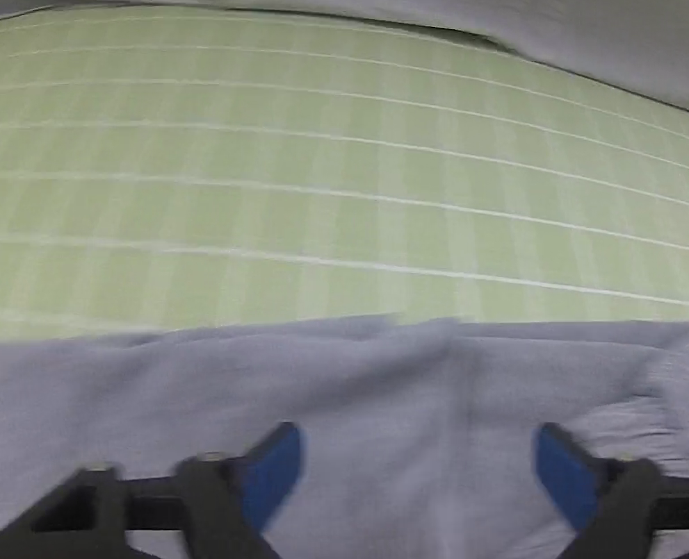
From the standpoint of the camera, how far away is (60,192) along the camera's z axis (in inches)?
10.34

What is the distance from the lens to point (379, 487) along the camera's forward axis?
0.183m

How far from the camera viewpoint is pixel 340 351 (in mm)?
193

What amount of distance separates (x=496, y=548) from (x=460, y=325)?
10.1cm

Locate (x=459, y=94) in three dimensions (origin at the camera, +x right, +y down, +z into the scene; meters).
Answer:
(0.079, -0.133, 0.347)

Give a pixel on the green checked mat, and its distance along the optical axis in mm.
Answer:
(281, 167), 286 mm

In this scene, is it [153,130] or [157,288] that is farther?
[153,130]

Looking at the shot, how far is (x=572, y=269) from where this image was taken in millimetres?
268

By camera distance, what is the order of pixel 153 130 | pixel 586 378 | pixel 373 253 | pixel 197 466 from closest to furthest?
pixel 197 466 < pixel 586 378 < pixel 373 253 < pixel 153 130

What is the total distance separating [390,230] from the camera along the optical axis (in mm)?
268

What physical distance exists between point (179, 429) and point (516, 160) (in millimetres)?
254

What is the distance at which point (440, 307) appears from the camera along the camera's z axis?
0.803 ft

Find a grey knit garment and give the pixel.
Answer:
[156, 417]

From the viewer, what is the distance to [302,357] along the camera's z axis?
0.186 m

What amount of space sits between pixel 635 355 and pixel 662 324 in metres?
0.044

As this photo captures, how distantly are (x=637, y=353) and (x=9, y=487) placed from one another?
0.287 m

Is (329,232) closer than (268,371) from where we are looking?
No

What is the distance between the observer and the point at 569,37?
1.255 feet

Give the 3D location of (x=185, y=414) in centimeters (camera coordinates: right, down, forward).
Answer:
(-6.0, 4.9, 18.2)
